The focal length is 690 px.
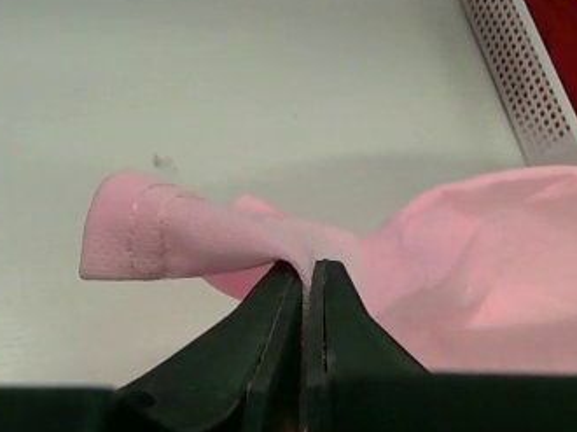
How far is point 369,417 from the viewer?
0.110 ft

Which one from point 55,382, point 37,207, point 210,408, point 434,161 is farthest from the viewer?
point 434,161

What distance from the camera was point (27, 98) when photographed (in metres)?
0.535

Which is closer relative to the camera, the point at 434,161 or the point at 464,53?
the point at 434,161

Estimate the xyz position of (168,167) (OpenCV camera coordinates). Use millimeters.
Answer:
(-96, -40, 560)

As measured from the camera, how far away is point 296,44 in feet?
2.203

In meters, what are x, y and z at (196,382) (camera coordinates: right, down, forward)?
(-0.011, 0.020, 0.082)

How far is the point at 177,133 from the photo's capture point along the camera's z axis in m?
0.576

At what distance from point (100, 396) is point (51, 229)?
0.492m

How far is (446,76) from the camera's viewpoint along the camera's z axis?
74.1 cm

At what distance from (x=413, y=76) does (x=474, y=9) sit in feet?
0.439

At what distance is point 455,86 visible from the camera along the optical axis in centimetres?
74.1

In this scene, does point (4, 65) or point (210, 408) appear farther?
point (4, 65)

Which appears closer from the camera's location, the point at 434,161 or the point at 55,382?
the point at 55,382

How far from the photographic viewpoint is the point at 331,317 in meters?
0.105

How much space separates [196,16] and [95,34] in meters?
0.099

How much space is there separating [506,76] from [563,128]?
0.378ft

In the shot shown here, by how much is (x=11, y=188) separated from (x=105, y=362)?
5.66 inches

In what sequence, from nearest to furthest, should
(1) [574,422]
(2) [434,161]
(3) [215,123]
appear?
(1) [574,422] < (3) [215,123] < (2) [434,161]

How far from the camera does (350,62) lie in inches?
27.19

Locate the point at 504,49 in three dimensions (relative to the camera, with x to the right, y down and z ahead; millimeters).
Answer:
(236, -181, 726)

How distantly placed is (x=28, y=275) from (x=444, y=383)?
487mm

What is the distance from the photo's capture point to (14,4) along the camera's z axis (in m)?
0.564
